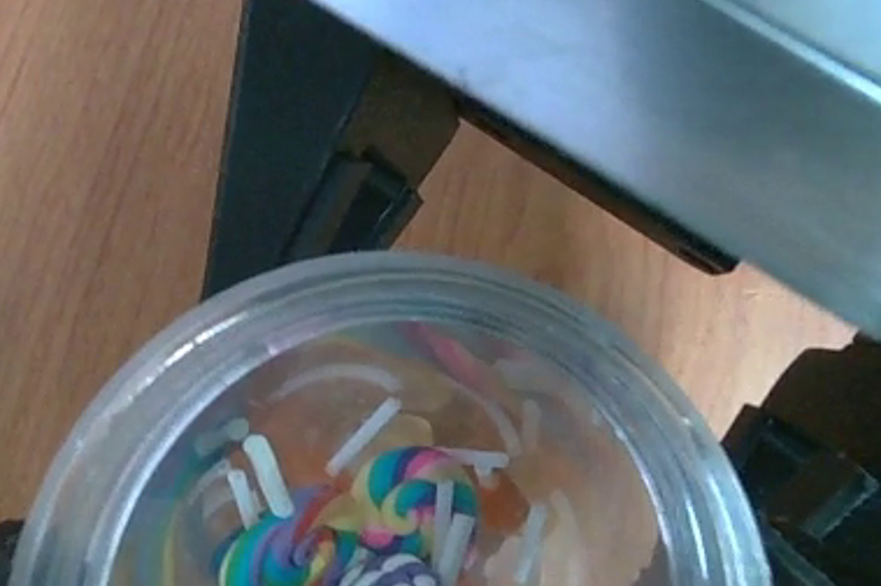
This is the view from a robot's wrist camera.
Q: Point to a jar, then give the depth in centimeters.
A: (394, 284), 9.2 cm
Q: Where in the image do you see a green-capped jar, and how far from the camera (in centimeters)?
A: I don't see any green-capped jar in this image.
